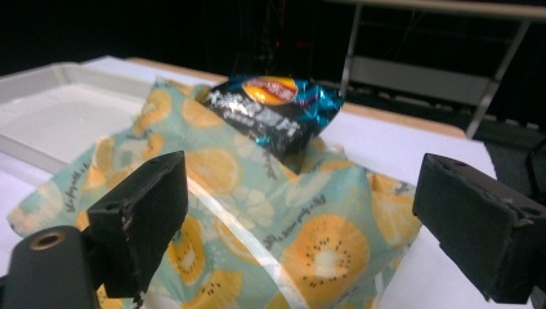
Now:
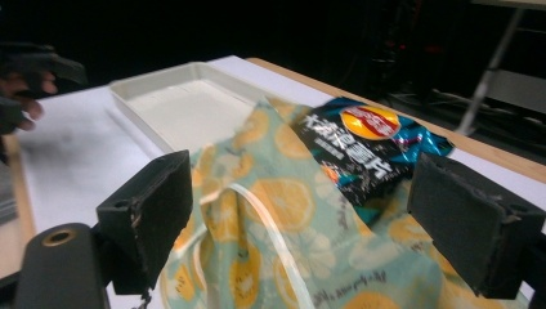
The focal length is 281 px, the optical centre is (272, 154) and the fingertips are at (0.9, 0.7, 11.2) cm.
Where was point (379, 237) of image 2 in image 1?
[308, 175]
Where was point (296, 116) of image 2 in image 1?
[199, 93]
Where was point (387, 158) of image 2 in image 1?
[294, 117]
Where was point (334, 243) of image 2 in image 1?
[268, 195]
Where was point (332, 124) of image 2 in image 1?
[237, 96]
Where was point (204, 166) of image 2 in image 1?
[102, 161]
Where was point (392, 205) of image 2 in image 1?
[306, 160]
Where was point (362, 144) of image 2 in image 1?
[269, 110]
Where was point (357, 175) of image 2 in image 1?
[271, 136]
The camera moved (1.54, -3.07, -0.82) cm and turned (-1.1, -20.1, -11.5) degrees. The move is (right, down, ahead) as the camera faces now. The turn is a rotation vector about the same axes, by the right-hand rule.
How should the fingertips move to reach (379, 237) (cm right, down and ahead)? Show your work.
Match in image 1: (308, 175)
Lens distortion: small
Without the rotation = (308, 175) rotated by (1.1, 20.1, 11.5) degrees = (412, 190)
Disparity in y = 190 - 237 = -47 px
Pixels from centre = 190 - 154 = 36 px
Depth = (focal length * move down - pixels from centre * move ahead) / disparity = (281 * (-3.07) - 36 * (-0.82)) / (-47) = (-862.67 - (-29.52)) / (-47) = -833.15 / (-47) = 17.7 cm
Right of the camera = (x - centre x) * depth / focal length = (379 - 272) * 17.7 / 281 = 6.7 cm
Down from the camera = (y - centre y) * depth / focal length = (237 - 154) * 17.7 / 281 = 5.2 cm
From the fingertips = (right, down, depth) - fingertips = (6.7, 5.2, 17.7) - (0.9, 0.7, 11.2) = (5.8, 4.5, 6.5) cm
Would the fingertips close on that exact spot? no
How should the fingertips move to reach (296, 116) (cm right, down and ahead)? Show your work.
Match in image 1: (199, 93)
Lens distortion: small
Without the rotation = (199, 93) rotated by (1.1, 20.1, 11.5) degrees = (312, 85)
Disparity in y = 85 - 116 = -31 px
Pixels from centre = 85 - 154 = -69 px
Depth = (focal length * move down - pixels from centre * move ahead) / disparity = (281 * (-3.07) - (-69) * (-0.82)) / (-31) = (-862.67 - 56.58) / (-31) = -919.25 / (-31) = 29.7 cm
Right of the camera = (x - centre x) * depth / focal length = (296 - 272) * 29.7 / 281 = 2.5 cm
Down from the camera = (y - centre y) * depth / focal length = (116 - 154) * 29.7 / 281 = -4.0 cm
From the fingertips = (right, down, depth) - fingertips = (2.5, -4.0, 29.7) - (0.9, 0.7, 11.2) = (1.6, -4.7, 18.5) cm
Would the fingertips close on that exact spot? no
